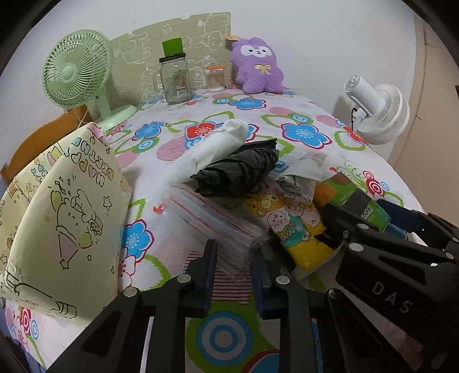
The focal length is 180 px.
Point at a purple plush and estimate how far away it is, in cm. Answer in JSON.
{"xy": [258, 67], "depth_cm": 37.1}
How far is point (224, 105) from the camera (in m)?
0.351
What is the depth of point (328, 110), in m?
0.618
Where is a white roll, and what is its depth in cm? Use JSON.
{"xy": [212, 149], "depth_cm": 13.7}
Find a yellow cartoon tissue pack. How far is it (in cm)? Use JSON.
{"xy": [295, 229], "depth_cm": 11.4}
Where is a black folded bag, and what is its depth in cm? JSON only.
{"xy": [238, 172], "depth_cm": 11.7}
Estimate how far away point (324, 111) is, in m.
0.323
